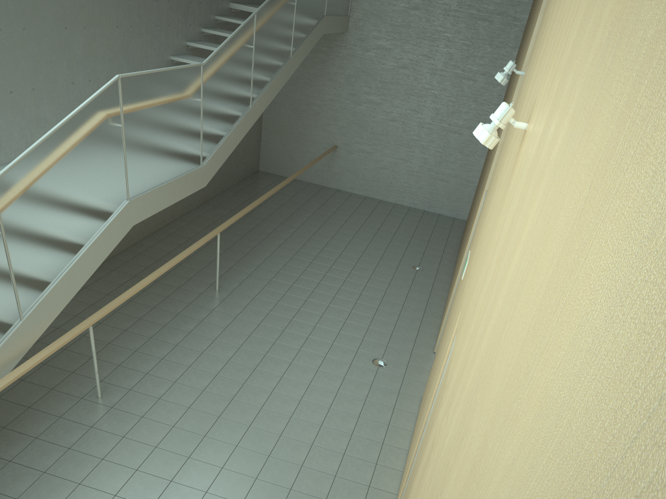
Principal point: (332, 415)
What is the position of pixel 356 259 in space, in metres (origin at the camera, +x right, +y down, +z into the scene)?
(0.39, -2.57, 9.13)

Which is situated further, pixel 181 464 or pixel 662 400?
pixel 181 464

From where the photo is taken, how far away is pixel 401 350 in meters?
7.02

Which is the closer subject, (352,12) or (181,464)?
(181,464)

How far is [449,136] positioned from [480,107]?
75 cm

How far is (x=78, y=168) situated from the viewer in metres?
4.37

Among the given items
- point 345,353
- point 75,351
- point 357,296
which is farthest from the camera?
point 357,296

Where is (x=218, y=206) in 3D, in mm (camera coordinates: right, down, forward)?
(-2081, -3791, 10072)

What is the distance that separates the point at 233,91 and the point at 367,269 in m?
3.24

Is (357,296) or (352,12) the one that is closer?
(357,296)

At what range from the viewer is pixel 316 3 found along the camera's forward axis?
331 inches

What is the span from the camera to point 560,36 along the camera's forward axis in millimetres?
2077

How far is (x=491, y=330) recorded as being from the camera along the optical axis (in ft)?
5.03

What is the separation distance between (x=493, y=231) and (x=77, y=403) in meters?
4.25

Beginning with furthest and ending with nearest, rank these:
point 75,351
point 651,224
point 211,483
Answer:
1. point 75,351
2. point 211,483
3. point 651,224

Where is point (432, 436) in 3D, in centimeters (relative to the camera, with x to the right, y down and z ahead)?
(48, 10, 265)

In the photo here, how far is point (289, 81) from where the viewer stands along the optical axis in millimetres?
11091

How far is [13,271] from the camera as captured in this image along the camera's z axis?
158 inches

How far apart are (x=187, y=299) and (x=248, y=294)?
834mm

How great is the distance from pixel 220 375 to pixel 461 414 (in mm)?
4654

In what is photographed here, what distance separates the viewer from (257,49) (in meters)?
6.90

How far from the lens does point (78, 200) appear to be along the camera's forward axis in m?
4.48

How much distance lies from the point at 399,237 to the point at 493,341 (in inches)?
371
